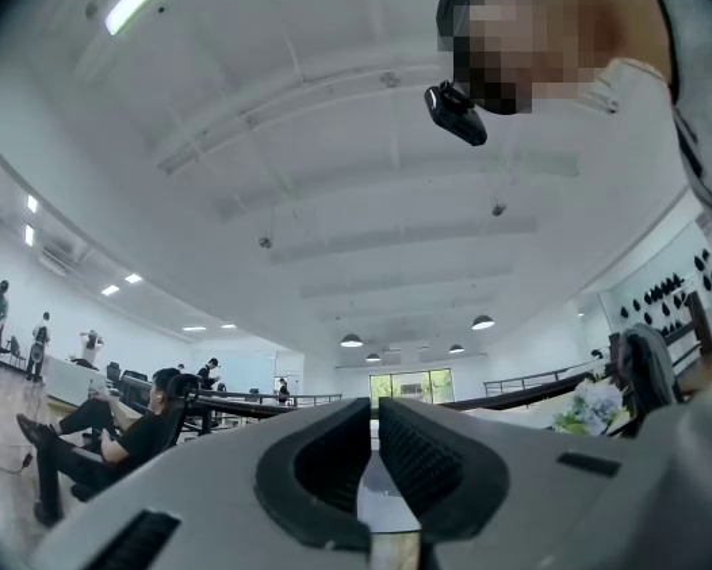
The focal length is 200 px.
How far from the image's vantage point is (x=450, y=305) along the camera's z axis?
5.12 m

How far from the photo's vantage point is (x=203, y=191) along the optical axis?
2.47 meters

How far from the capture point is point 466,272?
13.812 ft

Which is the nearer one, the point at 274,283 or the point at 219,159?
the point at 219,159

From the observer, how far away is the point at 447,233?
10.996ft

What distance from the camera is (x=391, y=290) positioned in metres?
4.69

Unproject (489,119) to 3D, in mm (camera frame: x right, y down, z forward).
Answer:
(1449, -1882, 1663)

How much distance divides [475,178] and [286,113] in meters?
2.48

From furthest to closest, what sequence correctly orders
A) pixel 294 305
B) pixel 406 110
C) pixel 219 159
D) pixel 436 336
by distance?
pixel 436 336 > pixel 294 305 > pixel 219 159 > pixel 406 110

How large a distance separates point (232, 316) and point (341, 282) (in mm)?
2364

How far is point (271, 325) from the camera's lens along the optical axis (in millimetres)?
4337

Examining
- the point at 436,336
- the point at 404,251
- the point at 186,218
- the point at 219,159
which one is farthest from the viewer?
the point at 436,336

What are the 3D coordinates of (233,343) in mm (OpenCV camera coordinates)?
(-3361, 1555, 5038)

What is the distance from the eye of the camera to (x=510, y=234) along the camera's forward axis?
319.7cm

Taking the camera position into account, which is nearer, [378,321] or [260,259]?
[260,259]

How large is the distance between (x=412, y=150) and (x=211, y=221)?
3.17 meters

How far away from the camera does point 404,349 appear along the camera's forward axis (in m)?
6.38

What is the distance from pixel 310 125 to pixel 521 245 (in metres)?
4.25

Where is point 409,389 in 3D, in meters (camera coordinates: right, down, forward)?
(1.697, 3.368, 5.963)

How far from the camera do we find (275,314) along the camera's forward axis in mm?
4436

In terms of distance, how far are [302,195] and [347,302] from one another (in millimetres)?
2970

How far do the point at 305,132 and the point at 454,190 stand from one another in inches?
83.29

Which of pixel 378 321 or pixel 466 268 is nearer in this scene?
pixel 466 268
